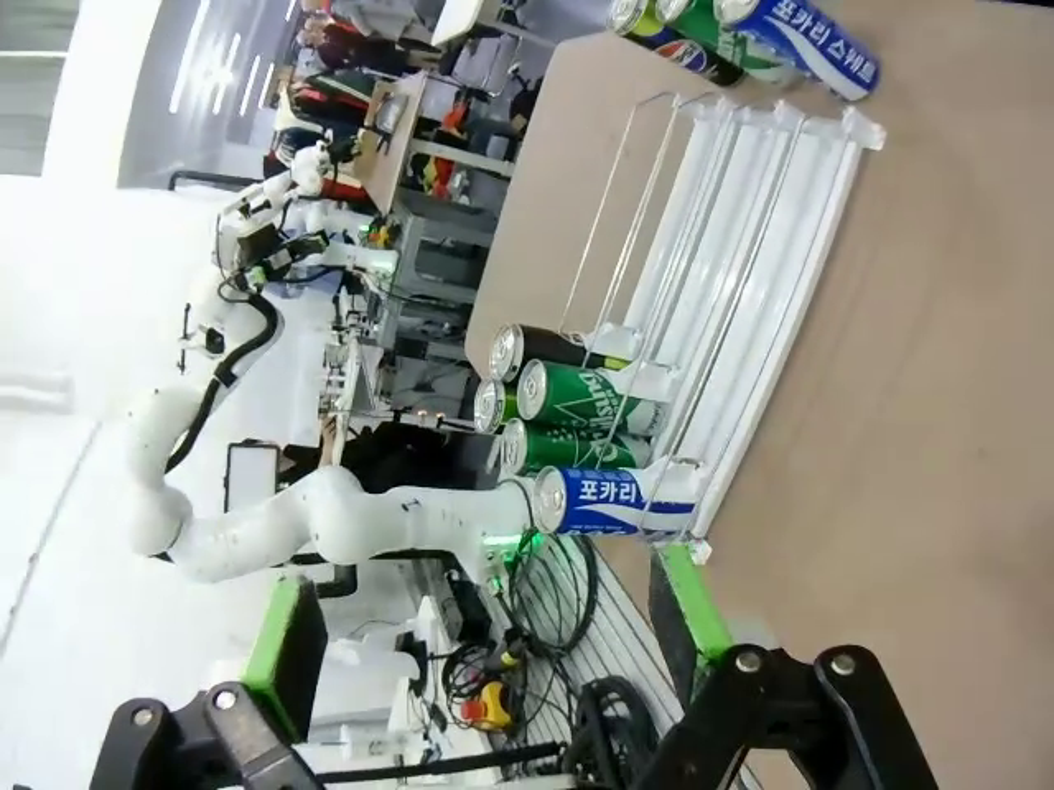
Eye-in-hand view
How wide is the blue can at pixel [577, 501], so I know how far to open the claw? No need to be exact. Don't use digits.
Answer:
two inches
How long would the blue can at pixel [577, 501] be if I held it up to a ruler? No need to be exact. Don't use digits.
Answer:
five inches
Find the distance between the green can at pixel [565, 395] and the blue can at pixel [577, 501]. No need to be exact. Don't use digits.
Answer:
four inches
